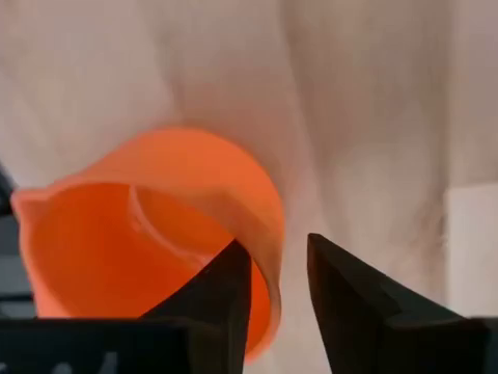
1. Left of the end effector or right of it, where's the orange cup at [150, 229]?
Left, as far as I can tell.
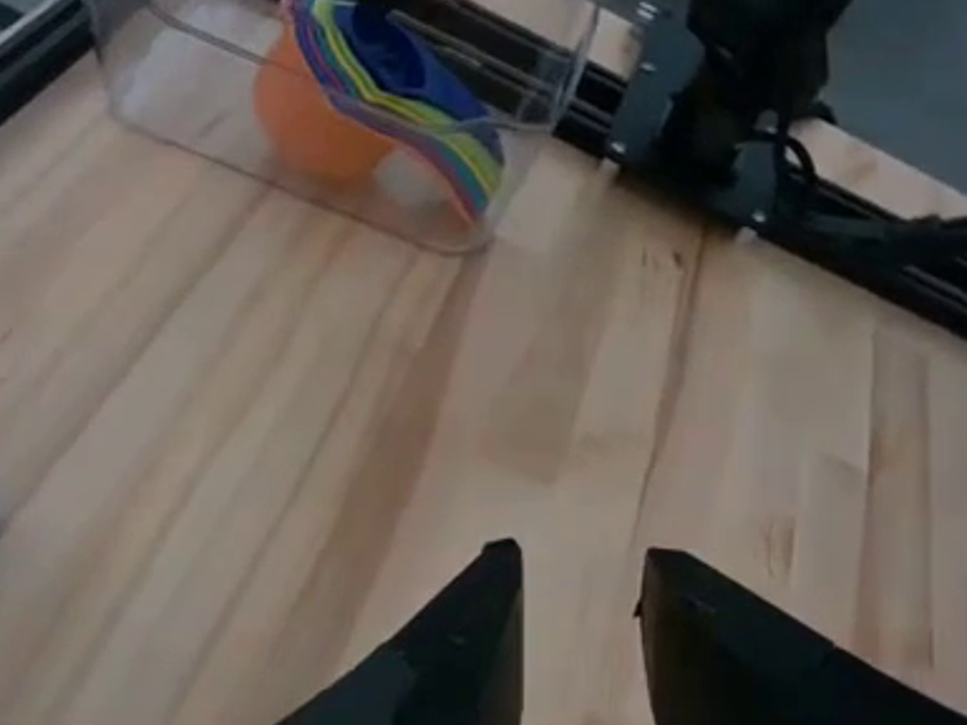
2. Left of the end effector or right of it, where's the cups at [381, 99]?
Left, as far as I can tell.
